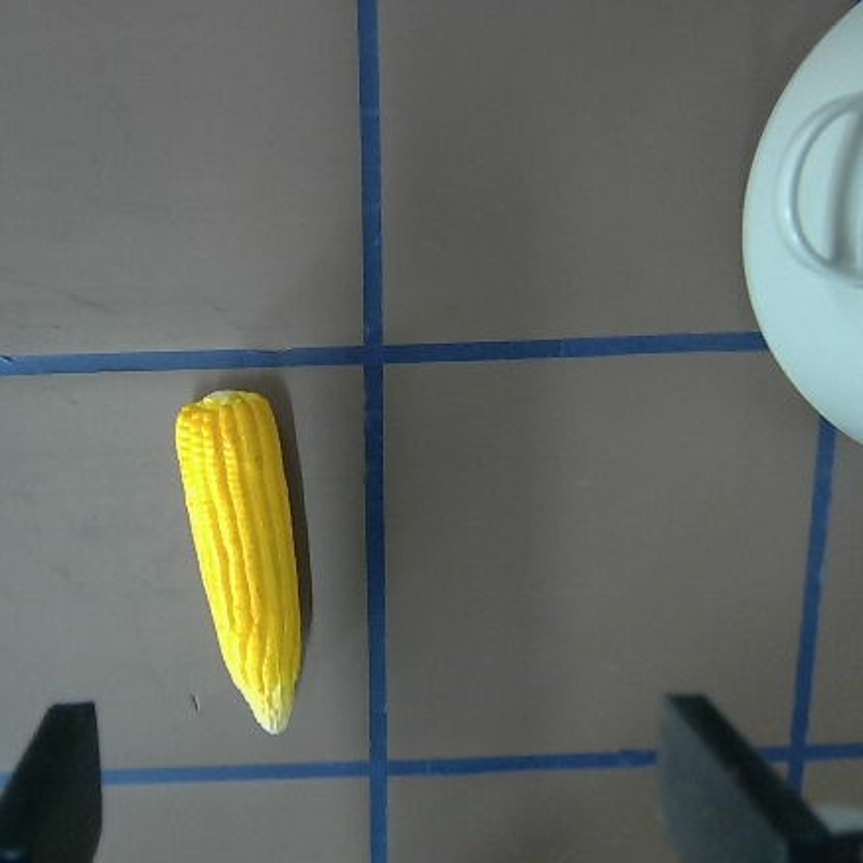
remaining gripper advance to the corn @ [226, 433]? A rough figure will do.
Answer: 11 inches
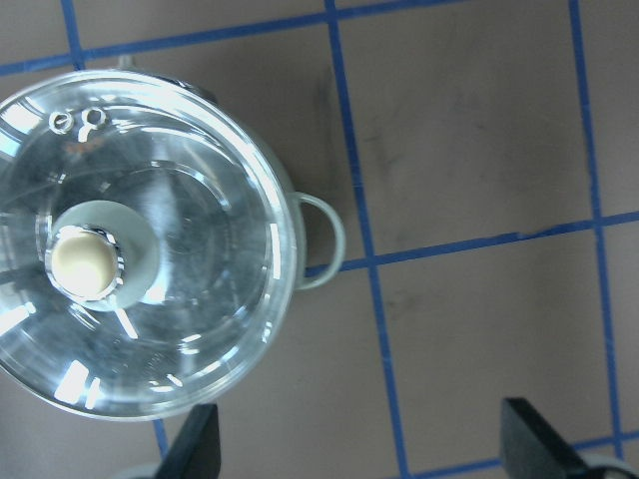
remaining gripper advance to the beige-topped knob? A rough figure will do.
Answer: 4 inches
